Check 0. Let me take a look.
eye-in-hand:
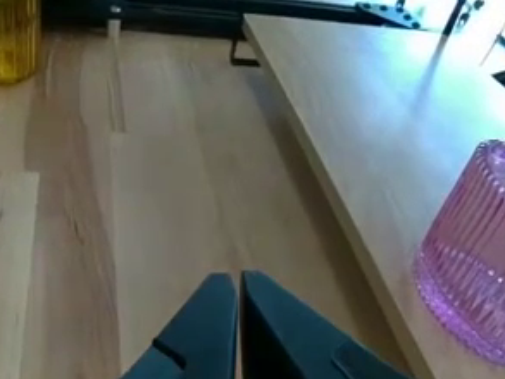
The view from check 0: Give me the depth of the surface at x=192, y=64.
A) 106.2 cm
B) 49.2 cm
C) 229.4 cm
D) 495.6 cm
B
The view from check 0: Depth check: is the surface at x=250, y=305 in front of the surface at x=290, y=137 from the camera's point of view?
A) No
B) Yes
B
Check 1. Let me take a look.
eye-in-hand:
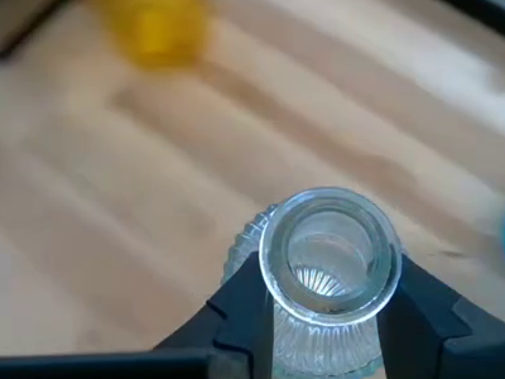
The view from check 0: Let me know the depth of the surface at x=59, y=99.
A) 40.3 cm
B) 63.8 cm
A
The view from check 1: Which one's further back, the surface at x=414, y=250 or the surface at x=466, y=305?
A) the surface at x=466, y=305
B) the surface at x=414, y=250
B
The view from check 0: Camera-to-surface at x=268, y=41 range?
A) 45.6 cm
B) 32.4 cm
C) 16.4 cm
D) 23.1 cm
A
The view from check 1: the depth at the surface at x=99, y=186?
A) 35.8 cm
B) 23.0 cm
B
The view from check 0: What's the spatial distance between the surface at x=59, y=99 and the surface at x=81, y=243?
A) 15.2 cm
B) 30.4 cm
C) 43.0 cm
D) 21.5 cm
A
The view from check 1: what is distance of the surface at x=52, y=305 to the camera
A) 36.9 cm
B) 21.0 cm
B
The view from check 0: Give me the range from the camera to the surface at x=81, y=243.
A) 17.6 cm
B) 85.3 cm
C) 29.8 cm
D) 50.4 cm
C
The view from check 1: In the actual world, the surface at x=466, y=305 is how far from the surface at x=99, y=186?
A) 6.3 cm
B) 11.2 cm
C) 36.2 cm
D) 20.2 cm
D
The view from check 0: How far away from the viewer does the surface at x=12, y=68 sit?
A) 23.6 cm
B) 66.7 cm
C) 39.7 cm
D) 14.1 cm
C
